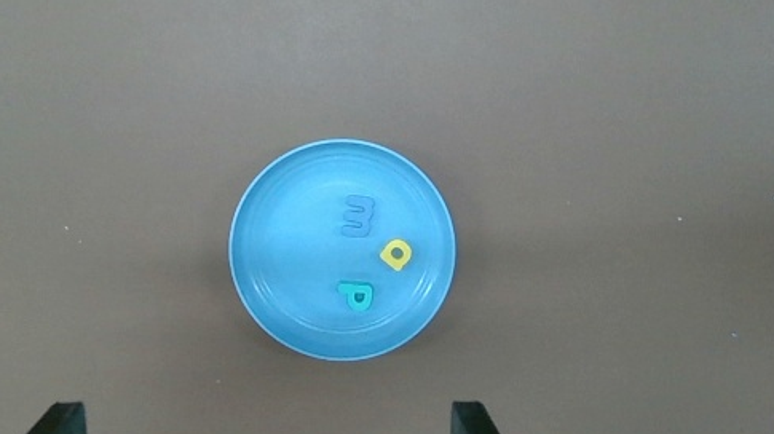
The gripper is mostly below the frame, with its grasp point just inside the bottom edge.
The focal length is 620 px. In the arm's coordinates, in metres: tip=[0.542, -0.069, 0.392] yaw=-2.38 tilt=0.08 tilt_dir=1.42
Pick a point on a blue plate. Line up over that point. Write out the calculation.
Blue plate: pixel (342, 230)
Where the gripper would land: (325, 192)
Error right in the image ≈ 0.015 m
Error up in the image ≈ -0.034 m
Image right, in the arm's axes = (cos(yaw), sin(yaw)) = (cos(-2.38), sin(-2.38)) = (-0.724, -0.690)
Image up, in the arm's axes = (-sin(yaw), cos(yaw)) = (0.690, -0.724)
Move = error right × image right + error up × image up = 0.015 × (-0.724, -0.690) + (-0.034) × (0.690, -0.724) = (-0.034, 0.014) m
Goal = tip + move = (0.542, -0.069) + (-0.034, 0.014) = (0.508, -0.055) m
Length of the move = √((-0.034)² + 0.014²) = 0.037 m
Lined up already (within 0.02 m)? 0.037 ≥ 0.02, so no
